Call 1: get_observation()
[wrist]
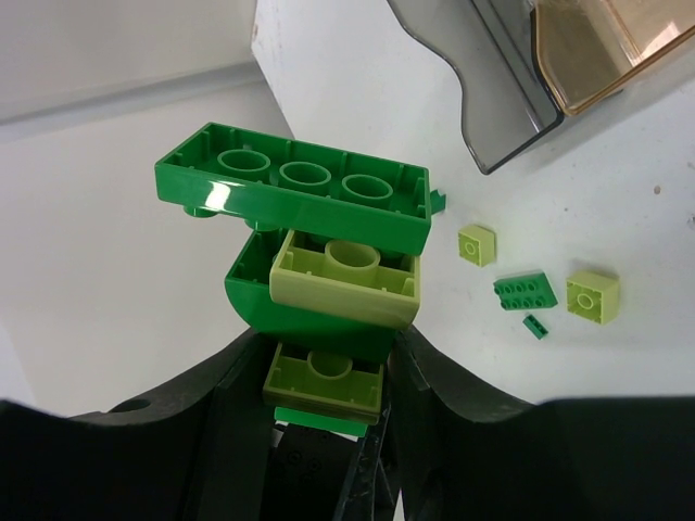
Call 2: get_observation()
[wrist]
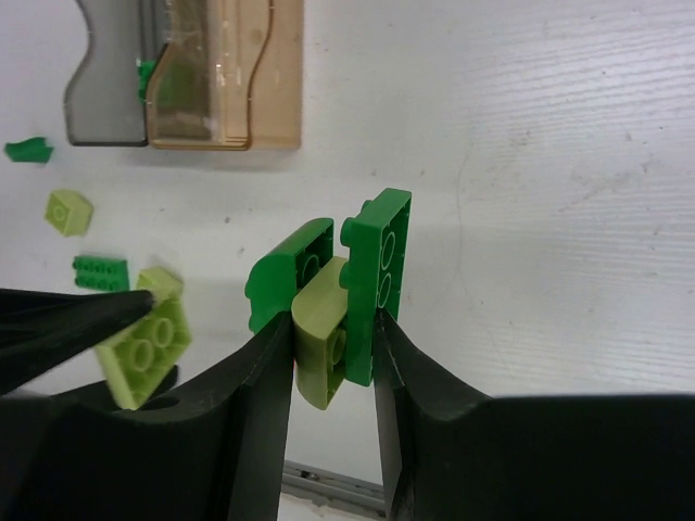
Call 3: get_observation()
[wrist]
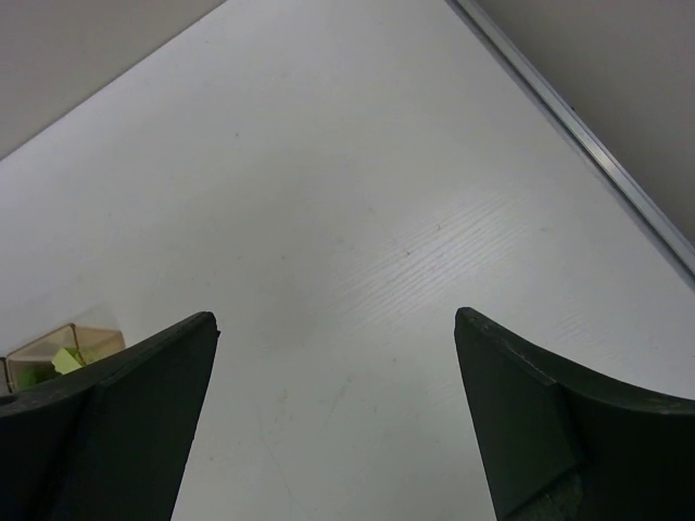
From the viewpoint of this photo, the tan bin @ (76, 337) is 423 millimeters away.
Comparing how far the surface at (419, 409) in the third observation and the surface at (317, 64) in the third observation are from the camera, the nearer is the surface at (419, 409) in the third observation.
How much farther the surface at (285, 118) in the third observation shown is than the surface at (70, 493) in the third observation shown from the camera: 392 millimeters.
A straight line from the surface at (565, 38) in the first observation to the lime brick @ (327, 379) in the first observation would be 267 millimeters long.
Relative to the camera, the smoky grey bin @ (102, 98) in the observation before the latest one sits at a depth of 320 millimeters.
